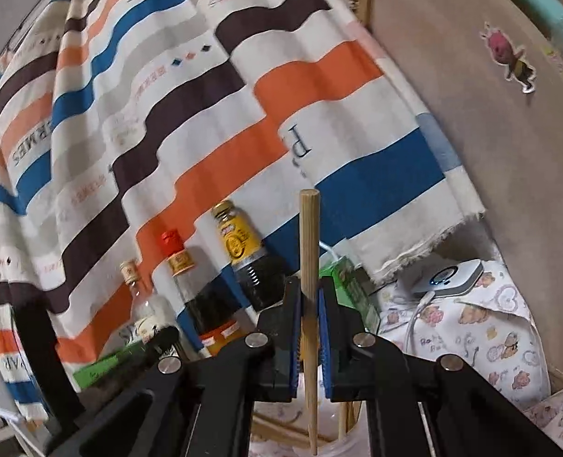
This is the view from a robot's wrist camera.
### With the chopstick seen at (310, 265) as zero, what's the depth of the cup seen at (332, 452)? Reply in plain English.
Roughly 4.2 inches.

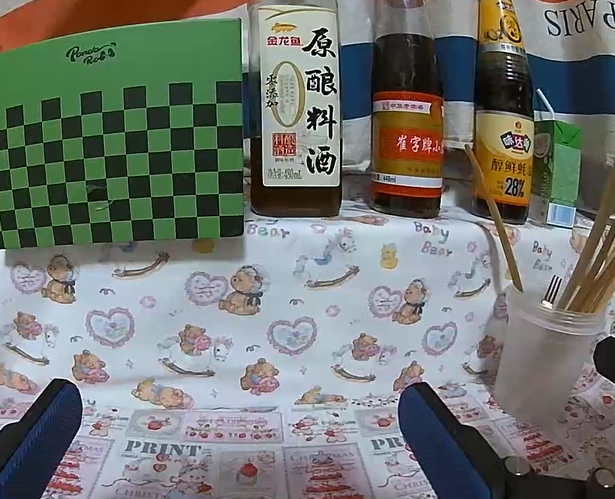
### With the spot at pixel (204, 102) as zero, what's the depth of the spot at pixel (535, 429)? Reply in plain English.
Roughly 2.1 inches.

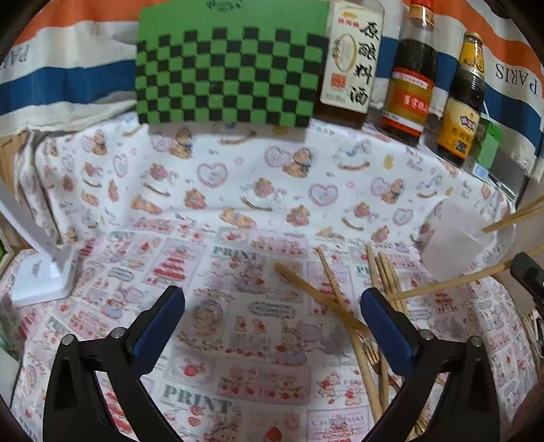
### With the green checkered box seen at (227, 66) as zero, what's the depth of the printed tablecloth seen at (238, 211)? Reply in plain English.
Roughly 4.8 inches.

